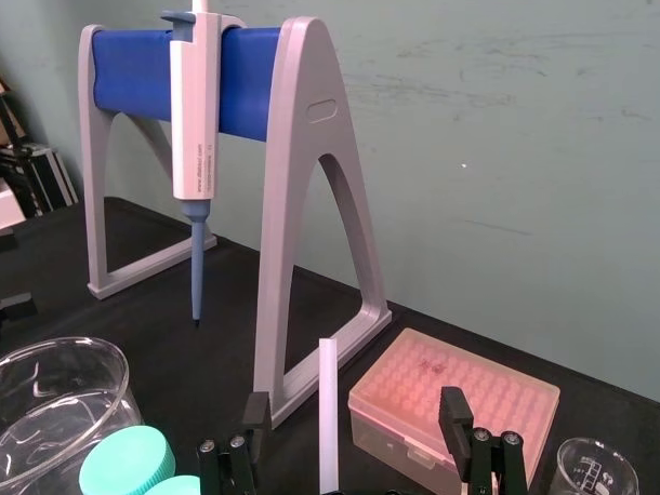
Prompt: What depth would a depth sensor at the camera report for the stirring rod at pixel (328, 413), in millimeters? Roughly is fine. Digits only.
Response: 152

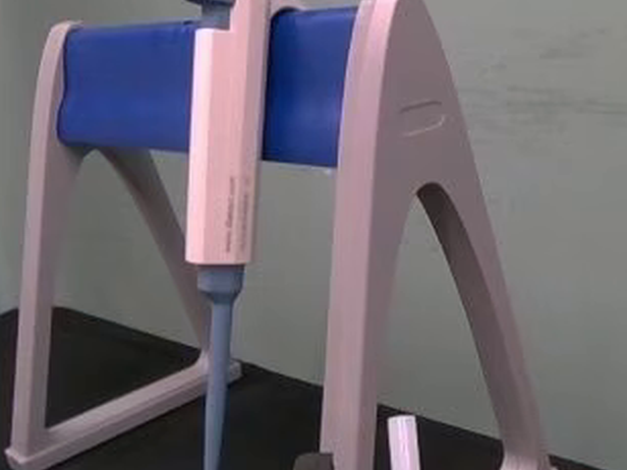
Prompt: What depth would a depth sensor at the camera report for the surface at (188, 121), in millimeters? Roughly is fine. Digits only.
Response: 426

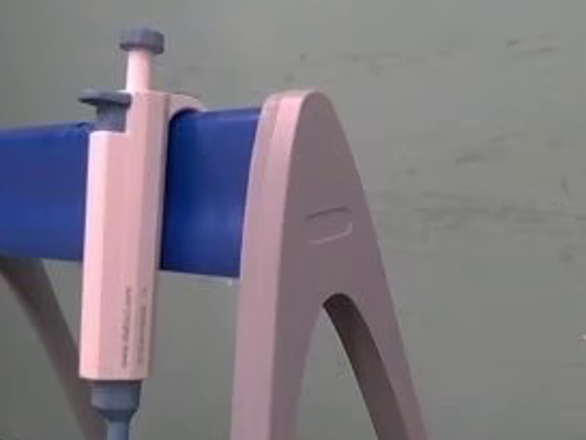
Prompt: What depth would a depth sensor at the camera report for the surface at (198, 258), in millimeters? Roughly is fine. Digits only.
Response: 353

